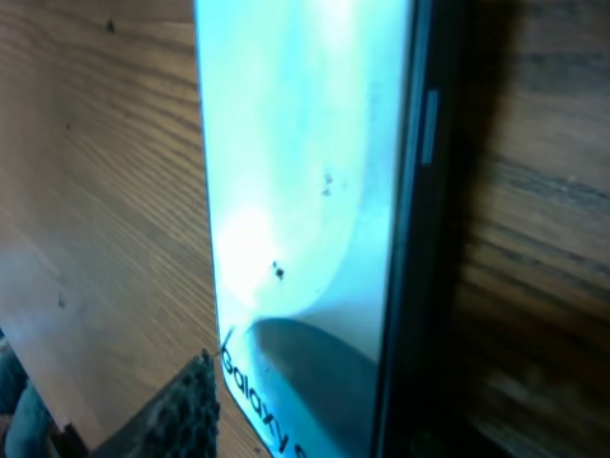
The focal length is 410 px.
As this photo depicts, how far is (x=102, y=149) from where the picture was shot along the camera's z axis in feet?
0.58

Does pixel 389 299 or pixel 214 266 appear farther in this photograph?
pixel 214 266

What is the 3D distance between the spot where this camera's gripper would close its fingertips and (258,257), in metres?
0.03

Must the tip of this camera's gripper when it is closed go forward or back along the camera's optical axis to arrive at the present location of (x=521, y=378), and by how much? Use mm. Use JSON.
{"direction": "back", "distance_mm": 18}

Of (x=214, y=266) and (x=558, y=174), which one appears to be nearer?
(x=558, y=174)

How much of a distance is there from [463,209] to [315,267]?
1.23 inches

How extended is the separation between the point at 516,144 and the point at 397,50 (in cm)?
2.5

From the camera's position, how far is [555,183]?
0.07 m

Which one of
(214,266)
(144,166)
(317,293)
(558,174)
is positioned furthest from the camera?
(144,166)

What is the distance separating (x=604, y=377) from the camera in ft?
0.22

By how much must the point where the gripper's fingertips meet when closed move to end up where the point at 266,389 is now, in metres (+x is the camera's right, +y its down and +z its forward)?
(-0.011, 0.008, 0.013)

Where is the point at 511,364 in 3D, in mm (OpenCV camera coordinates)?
(39, 26, 77)

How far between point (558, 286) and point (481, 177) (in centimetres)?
2.2

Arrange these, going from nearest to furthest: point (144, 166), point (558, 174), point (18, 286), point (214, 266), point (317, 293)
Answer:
point (558, 174) < point (317, 293) < point (214, 266) < point (144, 166) < point (18, 286)

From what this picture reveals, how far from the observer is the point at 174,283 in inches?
6.42

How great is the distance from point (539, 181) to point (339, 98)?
36 millimetres

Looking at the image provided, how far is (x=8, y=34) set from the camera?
223 mm

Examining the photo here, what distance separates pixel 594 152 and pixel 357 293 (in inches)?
1.75

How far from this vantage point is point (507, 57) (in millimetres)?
65

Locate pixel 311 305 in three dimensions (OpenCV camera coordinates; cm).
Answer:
(0.2, 1.7, 8.9)

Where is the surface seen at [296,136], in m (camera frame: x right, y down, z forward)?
(-0.002, -0.018, 0.083)

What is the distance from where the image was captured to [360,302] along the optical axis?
0.256 feet

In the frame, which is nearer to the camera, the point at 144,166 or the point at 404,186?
the point at 404,186

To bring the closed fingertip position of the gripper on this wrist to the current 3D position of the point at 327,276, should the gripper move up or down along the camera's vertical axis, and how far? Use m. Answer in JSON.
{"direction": "up", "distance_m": 0.025}

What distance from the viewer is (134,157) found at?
159mm

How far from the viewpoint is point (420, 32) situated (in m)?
0.06

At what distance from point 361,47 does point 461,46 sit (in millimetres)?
16
